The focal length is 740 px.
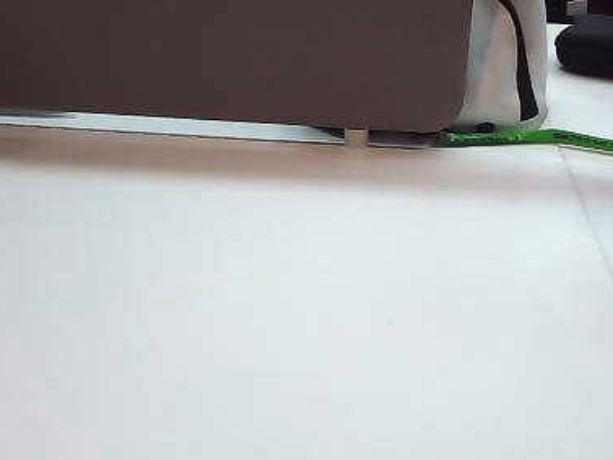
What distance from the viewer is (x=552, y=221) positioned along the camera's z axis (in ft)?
1.865

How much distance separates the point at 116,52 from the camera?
0.711m

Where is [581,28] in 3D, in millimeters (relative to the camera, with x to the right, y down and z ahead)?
(380, -279, 1007)

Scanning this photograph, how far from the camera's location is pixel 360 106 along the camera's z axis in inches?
27.37

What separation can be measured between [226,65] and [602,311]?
41.1 centimetres

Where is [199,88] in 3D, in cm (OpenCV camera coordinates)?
(-10.3, -13.6, 71.2)

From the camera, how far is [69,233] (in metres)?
0.553

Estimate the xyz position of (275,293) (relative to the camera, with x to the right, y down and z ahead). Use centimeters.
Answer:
(-2.0, 4.0, 47.3)

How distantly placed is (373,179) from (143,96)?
0.246 metres

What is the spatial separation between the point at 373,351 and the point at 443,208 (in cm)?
21.0

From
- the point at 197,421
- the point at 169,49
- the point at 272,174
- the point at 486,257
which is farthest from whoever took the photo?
the point at 169,49

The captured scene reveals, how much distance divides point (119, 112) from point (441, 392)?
1.581 ft

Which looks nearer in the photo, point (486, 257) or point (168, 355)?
point (168, 355)

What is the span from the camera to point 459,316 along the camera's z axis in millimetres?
447

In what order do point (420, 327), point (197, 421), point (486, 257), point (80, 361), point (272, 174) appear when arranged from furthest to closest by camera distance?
point (272, 174), point (486, 257), point (420, 327), point (80, 361), point (197, 421)

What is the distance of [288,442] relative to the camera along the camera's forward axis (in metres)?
0.349

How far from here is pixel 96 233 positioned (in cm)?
55.3

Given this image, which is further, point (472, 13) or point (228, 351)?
point (472, 13)

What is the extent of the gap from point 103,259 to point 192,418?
7.32 inches

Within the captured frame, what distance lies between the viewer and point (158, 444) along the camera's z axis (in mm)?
349

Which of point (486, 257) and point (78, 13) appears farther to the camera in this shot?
point (78, 13)

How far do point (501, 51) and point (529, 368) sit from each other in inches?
16.05

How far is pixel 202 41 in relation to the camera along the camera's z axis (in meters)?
0.691
